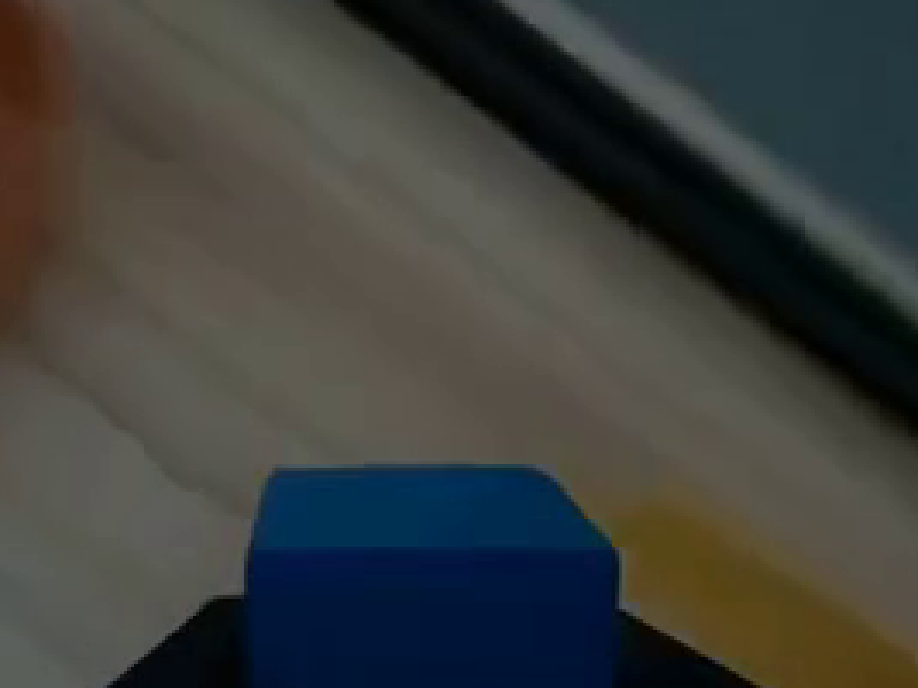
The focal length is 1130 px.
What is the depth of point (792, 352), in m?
0.31
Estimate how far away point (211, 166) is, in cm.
30.8
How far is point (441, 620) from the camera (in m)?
0.09
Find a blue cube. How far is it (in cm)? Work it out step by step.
Pixel: (434, 669)
Edge pixels: (249, 675), (613, 675)
Size in pixels = 613 - 249 = 364 px
True size ≈ 2.9 cm
Depth = focal length * true size / size in pixels = 1130 * 2.9 / 364 = 9.0 cm
